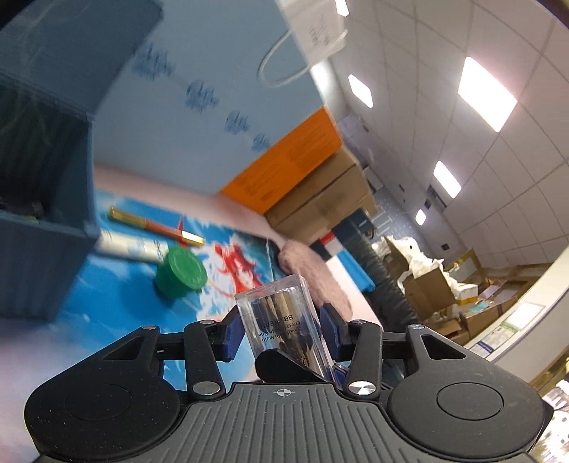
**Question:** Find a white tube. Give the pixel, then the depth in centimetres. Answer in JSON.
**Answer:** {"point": [132, 248], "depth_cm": 22}

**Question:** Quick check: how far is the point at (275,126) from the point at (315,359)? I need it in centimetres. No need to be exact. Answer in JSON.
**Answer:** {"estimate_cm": 38}

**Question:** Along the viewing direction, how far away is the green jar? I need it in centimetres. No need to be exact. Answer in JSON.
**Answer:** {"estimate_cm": 22}

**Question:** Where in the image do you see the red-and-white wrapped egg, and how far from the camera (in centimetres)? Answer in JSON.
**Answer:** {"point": null, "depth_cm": null}

